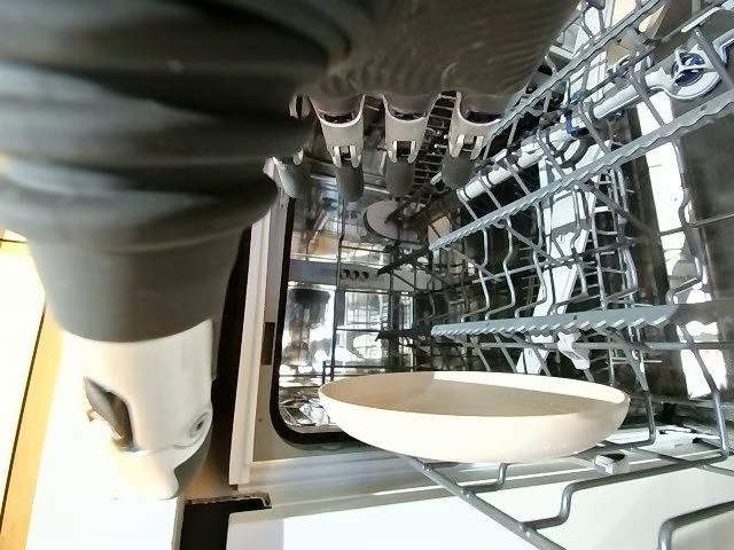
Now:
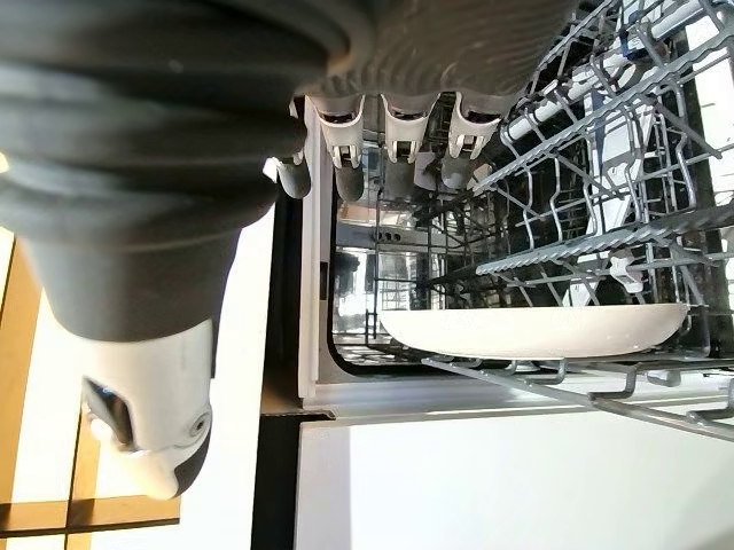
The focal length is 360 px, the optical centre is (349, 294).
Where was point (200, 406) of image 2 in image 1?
on the gripper
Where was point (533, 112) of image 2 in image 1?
[487, 175]
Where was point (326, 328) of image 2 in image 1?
[269, 396]
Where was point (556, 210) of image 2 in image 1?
[509, 272]
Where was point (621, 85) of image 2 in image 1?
[566, 158]
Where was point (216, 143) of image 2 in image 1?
on the gripper
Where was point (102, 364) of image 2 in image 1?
on the gripper
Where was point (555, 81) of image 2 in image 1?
[505, 150]
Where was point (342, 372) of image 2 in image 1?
[283, 445]
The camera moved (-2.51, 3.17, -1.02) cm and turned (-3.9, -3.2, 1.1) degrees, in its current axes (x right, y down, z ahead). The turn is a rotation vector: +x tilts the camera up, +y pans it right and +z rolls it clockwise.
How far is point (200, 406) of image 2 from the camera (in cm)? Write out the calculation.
Same point in image 1: it moves with the camera, so can't triangulate
Depth by eye ≈ 7.7 cm
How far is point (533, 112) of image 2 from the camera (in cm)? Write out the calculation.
Same point in image 1: (487, 175)
Lens distortion: small
With the camera's turn undone = (487, 175) rotated by (3.9, 3.2, -1.1) degrees = (512, 141)
Disparity in y = 141 − 112 = 29 px
Pixels from centre = 141 − 294 = -153 px
Depth = (focal length × move down − pixels from centre × move ahead) / disparity = (360 × 3.17 − (-153) × (-1.02)) / 29 = (1141.2 − 156.06) / 29 = 985.14 / 29 = 34.0 cm
